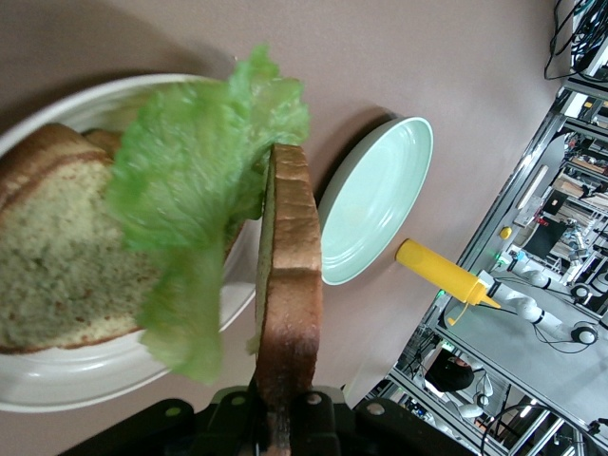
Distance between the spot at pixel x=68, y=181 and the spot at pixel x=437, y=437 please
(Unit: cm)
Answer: Best guess: 15.5 centimeters.
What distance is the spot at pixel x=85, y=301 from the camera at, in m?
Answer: Close to 0.182 meters.
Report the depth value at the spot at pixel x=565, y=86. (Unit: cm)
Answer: 111.5 centimeters.
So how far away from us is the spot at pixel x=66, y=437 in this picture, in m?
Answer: Looks like 0.253 meters.
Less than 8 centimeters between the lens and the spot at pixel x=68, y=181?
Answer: nope
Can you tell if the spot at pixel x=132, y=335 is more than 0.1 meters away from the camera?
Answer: yep
